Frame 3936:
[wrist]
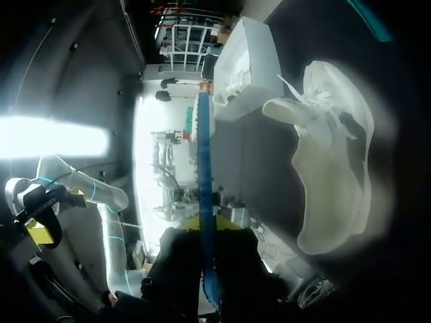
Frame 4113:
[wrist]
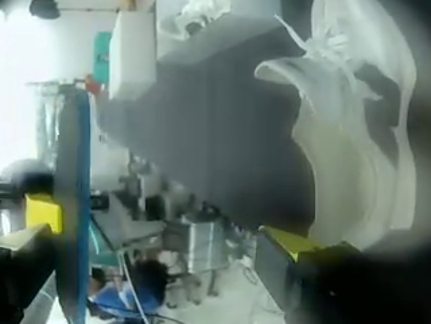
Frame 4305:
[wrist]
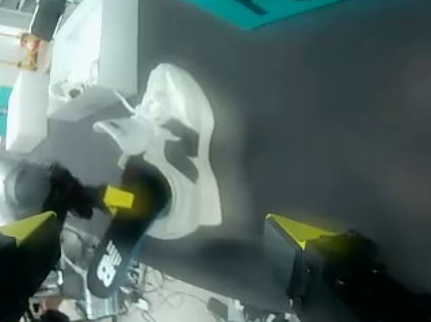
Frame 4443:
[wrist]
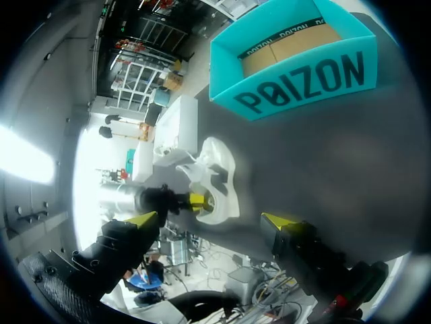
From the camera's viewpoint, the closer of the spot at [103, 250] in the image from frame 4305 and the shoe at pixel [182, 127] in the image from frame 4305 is the spot at [103, 250] in the image from frame 4305.
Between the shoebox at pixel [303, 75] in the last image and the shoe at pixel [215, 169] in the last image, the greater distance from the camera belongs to the shoe.
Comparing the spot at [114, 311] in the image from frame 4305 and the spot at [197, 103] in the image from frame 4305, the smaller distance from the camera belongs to the spot at [197, 103] in the image from frame 4305.
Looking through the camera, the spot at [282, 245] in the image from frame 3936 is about 1184 millimetres away.
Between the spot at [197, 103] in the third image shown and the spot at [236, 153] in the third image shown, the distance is 99 millimetres.
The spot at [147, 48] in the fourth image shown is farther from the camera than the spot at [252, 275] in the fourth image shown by 1453 millimetres.
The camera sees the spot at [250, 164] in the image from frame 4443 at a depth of 401 millimetres.
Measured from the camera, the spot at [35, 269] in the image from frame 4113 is 84 millimetres away.
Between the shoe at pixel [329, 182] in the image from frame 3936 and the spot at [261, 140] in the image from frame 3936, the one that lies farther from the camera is the spot at [261, 140] in the image from frame 3936.
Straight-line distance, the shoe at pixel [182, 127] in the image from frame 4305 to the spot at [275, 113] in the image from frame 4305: 140 millimetres.
